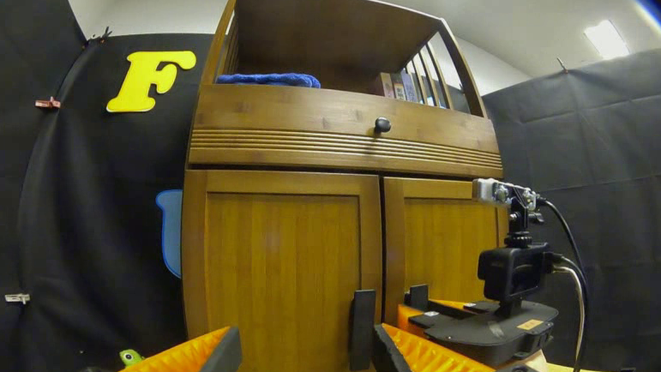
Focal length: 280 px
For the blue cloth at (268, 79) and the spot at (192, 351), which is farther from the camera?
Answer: blue cloth at (268, 79)
